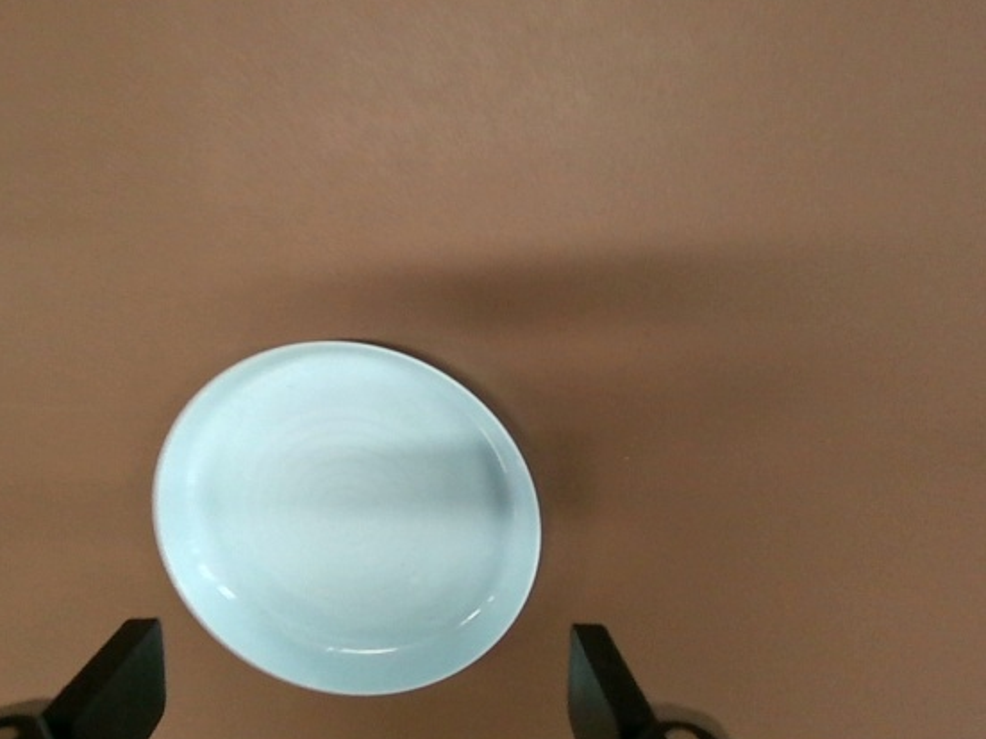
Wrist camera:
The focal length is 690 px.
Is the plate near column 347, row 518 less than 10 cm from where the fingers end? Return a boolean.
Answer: false
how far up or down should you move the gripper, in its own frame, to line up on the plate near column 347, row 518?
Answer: down 2.4 cm
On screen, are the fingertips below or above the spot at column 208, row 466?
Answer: below
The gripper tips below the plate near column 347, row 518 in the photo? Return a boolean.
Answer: true
